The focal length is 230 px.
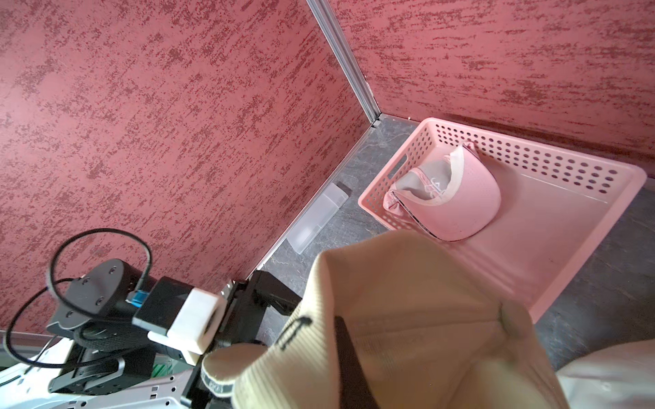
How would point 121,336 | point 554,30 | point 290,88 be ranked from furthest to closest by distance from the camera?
point 290,88 > point 554,30 > point 121,336

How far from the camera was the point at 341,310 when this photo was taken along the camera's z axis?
10.5 centimetres

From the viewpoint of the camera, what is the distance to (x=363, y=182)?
0.659 m

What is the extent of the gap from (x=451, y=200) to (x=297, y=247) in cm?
40.5

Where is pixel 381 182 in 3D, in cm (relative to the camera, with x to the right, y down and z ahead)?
(13.5, -3.7, 53.6)

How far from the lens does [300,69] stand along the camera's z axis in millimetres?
622

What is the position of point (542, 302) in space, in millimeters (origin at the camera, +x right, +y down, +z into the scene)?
(276, 120, 288)

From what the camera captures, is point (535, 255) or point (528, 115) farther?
point (528, 115)

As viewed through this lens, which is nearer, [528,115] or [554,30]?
[554,30]

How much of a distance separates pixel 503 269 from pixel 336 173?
50.7cm

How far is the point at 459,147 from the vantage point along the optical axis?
47.7 cm

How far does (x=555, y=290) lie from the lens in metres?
0.286

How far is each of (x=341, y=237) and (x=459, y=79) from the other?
421mm

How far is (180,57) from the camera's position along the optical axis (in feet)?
1.572

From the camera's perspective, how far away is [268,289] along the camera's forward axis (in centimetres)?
23.3

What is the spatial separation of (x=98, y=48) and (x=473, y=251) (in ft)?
2.519

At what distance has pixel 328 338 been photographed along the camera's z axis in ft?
0.245

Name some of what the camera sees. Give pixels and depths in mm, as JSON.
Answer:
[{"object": "pink cap", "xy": [457, 198], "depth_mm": 467}, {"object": "pink basket", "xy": [567, 169], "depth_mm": 367}]
